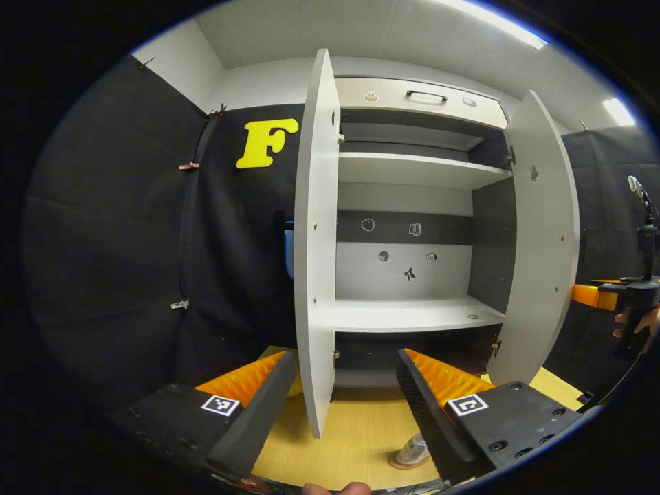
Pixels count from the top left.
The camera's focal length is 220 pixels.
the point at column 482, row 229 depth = 62.5 cm
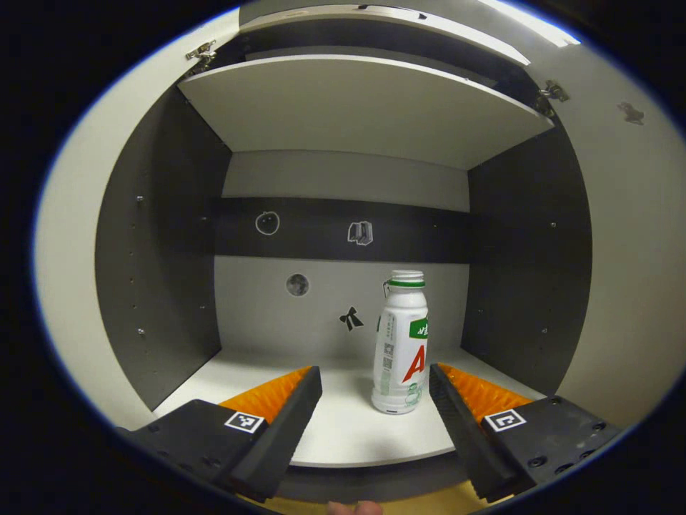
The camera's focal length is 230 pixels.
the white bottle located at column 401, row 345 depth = 21.8 cm
